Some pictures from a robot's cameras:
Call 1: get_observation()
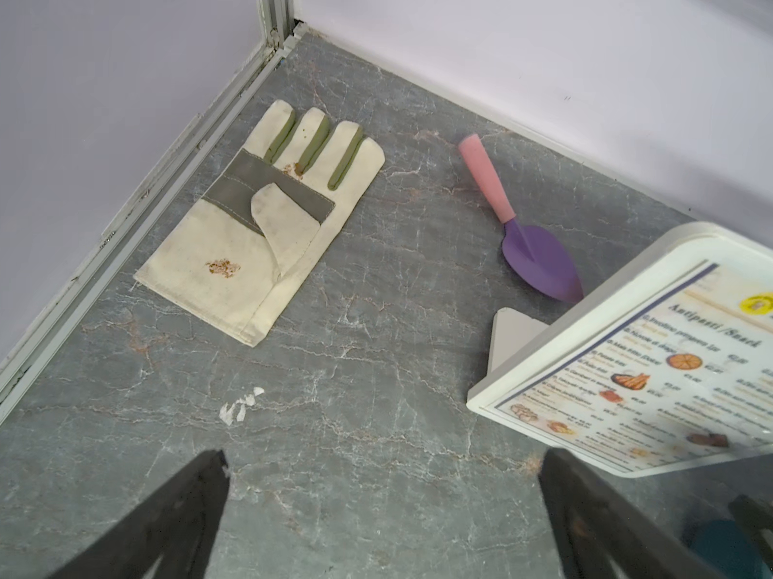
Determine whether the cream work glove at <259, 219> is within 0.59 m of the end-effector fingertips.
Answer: yes
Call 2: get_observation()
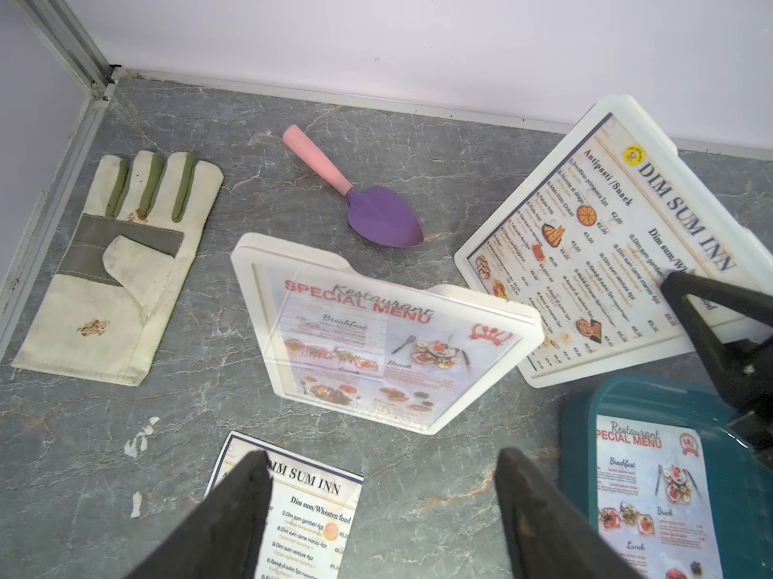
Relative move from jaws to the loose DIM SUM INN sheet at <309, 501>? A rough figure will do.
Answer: 0.06 m to the left, 0.23 m down and 0.13 m forward
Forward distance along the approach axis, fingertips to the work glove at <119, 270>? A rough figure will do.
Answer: 0.27 m
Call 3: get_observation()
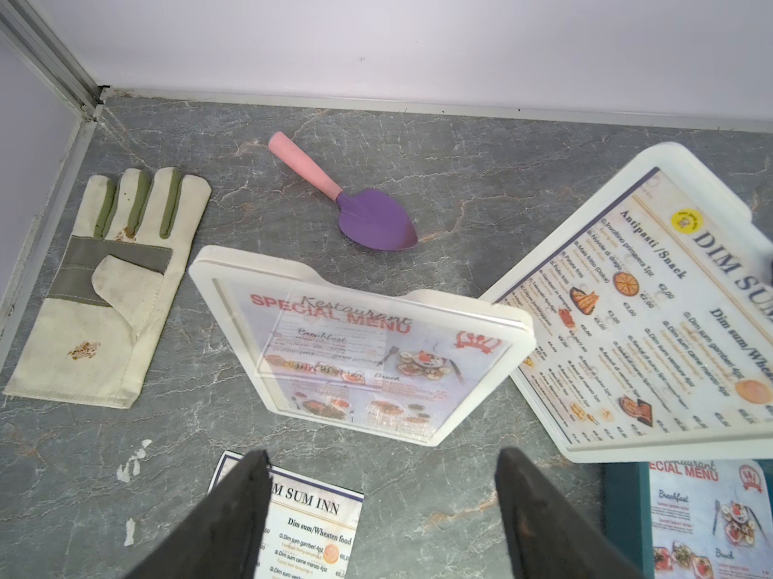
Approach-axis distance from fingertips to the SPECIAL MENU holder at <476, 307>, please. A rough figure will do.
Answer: 0.07 m
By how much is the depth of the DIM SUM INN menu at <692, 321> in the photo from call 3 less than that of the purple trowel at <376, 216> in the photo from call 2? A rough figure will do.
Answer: 0.21 m
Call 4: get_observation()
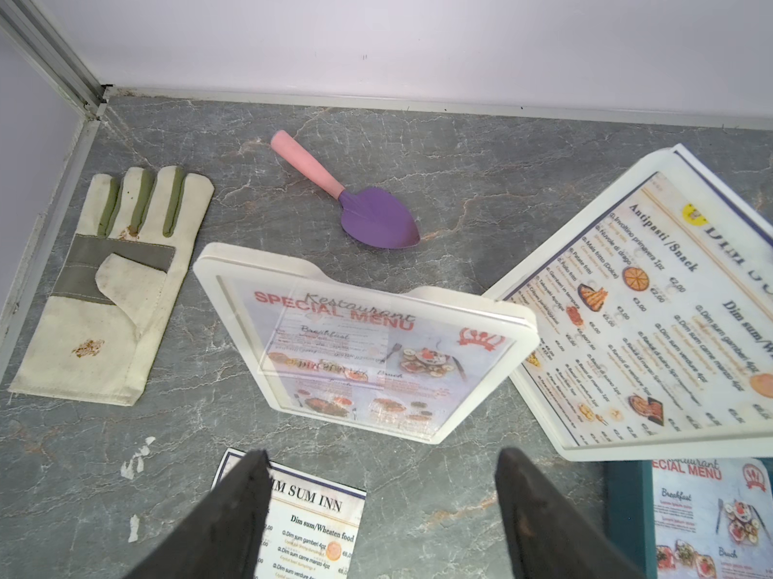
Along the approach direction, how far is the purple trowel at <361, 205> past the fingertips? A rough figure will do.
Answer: 0.34 m
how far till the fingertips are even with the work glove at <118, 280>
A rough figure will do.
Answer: 0.26 m
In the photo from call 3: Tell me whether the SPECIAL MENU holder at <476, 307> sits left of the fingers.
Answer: no
